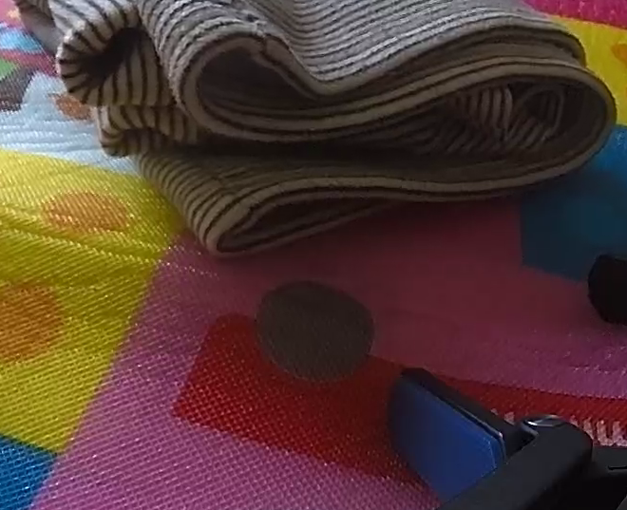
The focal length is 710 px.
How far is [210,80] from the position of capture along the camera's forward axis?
155 mm

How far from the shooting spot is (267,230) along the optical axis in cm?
17.6

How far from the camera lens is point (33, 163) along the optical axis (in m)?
0.195

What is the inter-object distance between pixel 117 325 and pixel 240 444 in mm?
40

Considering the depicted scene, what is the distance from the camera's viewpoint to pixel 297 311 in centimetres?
16.6

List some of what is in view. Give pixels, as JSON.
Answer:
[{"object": "folded garment", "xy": [310, 56]}]

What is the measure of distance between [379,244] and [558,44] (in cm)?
8.8

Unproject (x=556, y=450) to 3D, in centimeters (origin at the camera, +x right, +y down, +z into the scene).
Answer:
(3.3, 2.5, 8.8)

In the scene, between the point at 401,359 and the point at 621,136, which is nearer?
the point at 401,359

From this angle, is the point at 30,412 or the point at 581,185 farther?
the point at 581,185

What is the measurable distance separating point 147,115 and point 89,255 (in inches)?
1.47

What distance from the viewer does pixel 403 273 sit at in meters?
0.181

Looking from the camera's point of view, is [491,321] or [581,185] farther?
[581,185]

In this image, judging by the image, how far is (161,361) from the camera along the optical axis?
14.9 cm

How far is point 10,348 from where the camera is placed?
144 mm

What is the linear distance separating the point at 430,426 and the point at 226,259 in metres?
0.071

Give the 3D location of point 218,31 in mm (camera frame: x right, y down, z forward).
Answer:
(-19, -47, 143)

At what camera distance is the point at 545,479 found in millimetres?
82
